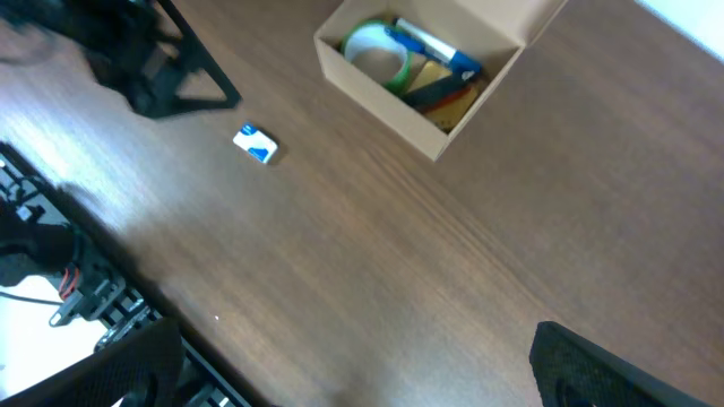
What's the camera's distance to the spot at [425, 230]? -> The camera is 47.7 cm from the spot at [425, 230].
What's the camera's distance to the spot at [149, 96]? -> The camera is 25.5 cm from the spot at [149, 96].
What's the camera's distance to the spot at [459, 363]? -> The camera is 45.2 cm from the spot at [459, 363].
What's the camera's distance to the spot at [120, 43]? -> The camera is 24.3 cm from the spot at [120, 43].
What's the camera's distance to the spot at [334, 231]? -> The camera is 48.2 cm from the spot at [334, 231].
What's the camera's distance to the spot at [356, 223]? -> The camera is 48.2 cm from the spot at [356, 223].
